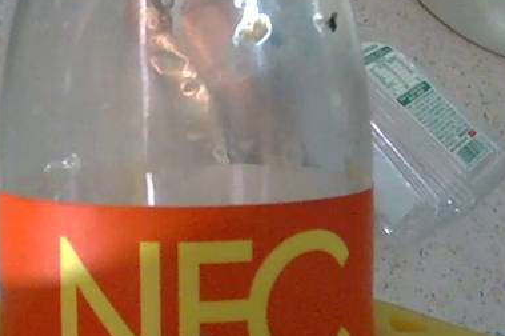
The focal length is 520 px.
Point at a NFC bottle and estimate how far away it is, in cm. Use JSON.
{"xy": [185, 214], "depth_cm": 5.8}
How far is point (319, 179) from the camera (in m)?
0.064
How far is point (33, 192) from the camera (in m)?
0.064
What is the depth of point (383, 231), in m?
0.284
